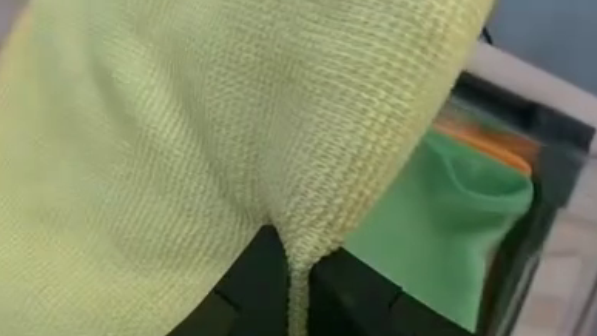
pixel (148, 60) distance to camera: 126 millimeters
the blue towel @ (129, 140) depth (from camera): can't see any blue towel
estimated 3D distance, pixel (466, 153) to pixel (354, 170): 241 millimeters
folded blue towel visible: no
